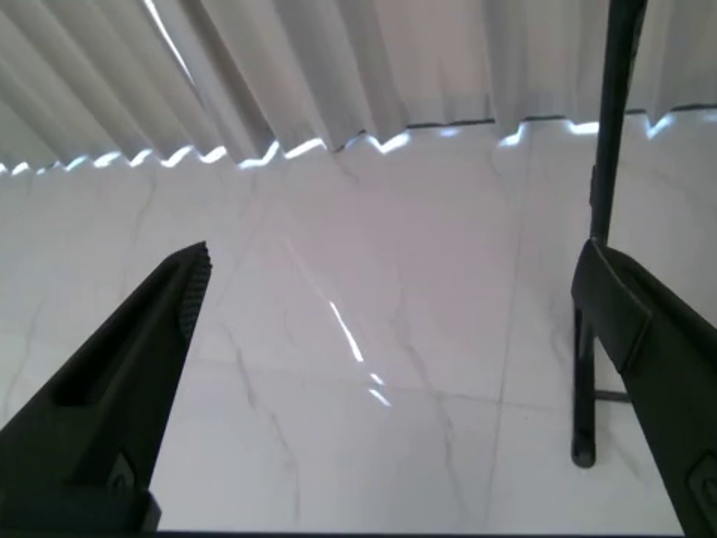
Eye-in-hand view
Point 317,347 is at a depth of 115.5 cm.
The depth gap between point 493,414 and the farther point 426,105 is 48.5 cm.
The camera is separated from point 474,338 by 106.8 cm.
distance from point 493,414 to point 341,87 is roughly 100.6 cm
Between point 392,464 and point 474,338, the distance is 32.0 cm.
